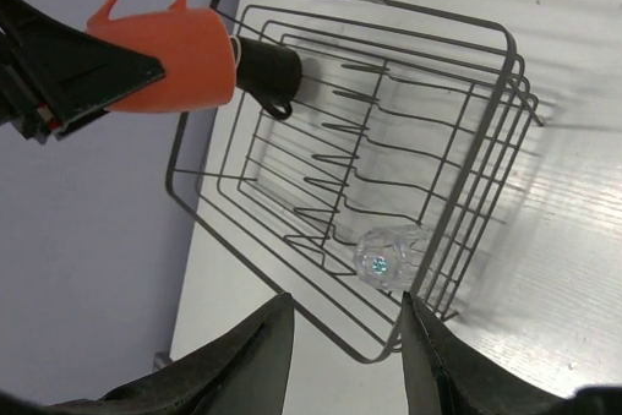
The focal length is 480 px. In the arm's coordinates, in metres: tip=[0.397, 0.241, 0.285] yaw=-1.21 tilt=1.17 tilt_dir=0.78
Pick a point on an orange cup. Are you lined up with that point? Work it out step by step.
Orange cup: at (187, 38)
Spot straight below the gripper: (619, 306)
Offset right in the picture ≈ -0.238 m
Offset up in the picture ≈ 0.211 m
Picture right, in the arm's axes = (cos(yaw), sin(yaw)) = (cos(-1.21), sin(-1.21)) = (0.353, -0.936)
Picture up, in the arm's axes = (-sin(yaw), cos(yaw)) = (0.936, 0.353)
Move = offset right × picture right + offset up × picture up = -0.238 × (0.353, -0.936) + 0.211 × (0.936, 0.353) = (0.113, 0.297) m
Target = tip + move = (0.397, 0.241) + (0.113, 0.297) = (0.510, 0.538) m
Distance to move = √(0.113² + 0.297²) = 0.318 m
Lined up (within 0.02 m)? 0.318 ≥ 0.02, so no
